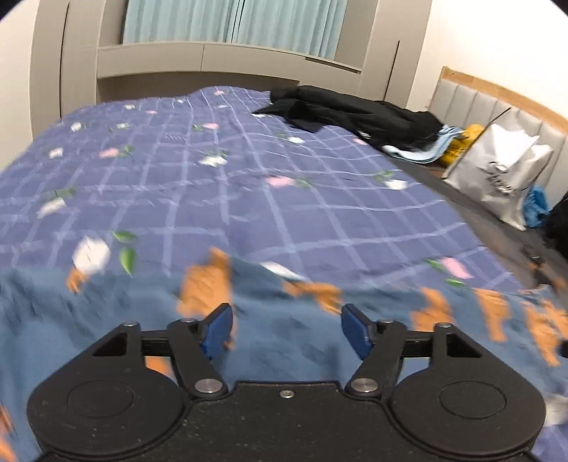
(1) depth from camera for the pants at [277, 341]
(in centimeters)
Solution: 17.5cm
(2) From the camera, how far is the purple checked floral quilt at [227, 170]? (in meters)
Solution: 0.415m
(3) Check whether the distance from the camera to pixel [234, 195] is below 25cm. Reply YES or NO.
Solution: NO
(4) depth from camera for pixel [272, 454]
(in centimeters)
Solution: 3.9cm
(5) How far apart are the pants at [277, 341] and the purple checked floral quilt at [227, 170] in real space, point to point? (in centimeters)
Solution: 31.9cm
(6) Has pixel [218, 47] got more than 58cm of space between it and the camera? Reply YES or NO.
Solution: YES
